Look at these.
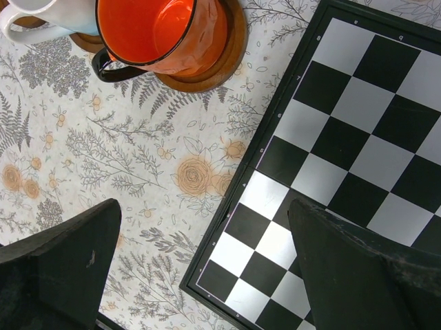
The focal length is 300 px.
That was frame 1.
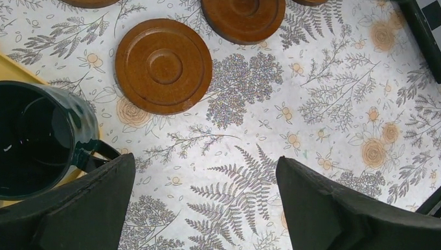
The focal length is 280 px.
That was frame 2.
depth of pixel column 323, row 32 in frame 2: 0.388 m
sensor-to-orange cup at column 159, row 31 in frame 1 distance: 0.299 m
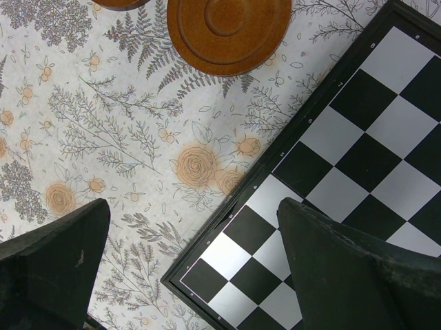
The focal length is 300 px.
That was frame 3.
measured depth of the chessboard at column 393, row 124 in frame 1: 0.243 m
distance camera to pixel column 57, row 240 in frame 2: 0.072 m
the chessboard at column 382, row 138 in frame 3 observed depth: 0.244 m
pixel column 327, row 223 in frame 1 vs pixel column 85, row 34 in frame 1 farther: Pixel column 85, row 34 in frame 1
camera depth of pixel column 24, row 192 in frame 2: 0.196 m
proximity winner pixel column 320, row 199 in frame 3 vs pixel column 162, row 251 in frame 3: Pixel column 320, row 199 in frame 3
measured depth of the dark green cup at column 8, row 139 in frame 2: 0.241 m
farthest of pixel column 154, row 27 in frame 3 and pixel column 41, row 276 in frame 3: Pixel column 154, row 27 in frame 3
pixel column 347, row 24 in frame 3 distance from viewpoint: 0.256 m
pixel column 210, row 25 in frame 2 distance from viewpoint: 0.341 m
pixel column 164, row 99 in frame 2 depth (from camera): 0.313 m
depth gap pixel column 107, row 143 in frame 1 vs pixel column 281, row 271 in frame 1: 0.070 m
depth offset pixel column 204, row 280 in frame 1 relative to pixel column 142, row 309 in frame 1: -0.056 m
